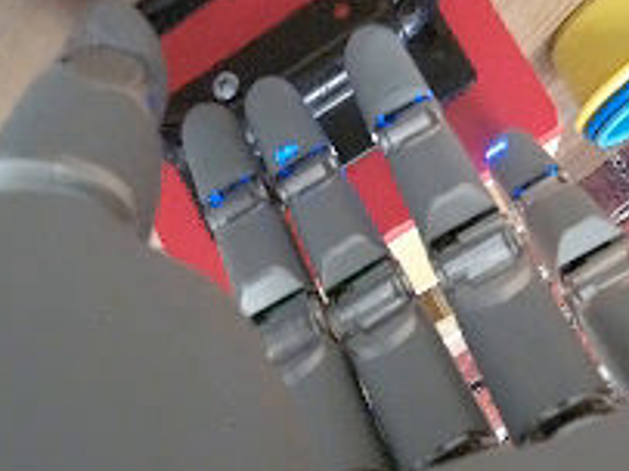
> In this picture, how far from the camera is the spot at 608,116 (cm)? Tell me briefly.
35.3 cm, roughly.
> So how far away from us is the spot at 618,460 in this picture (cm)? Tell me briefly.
The spot at 618,460 sits about 6.4 cm away.
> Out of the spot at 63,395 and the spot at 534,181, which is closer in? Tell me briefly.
The spot at 63,395, by the look of it.
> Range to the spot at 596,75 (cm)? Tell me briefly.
Roughly 35.0 cm from the viewpoint.
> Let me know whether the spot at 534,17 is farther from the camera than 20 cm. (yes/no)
yes
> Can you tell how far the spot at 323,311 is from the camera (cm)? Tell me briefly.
The camera is 12.8 cm from the spot at 323,311.
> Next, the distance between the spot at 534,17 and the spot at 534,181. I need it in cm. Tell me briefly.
Straight line: 23.1 cm.
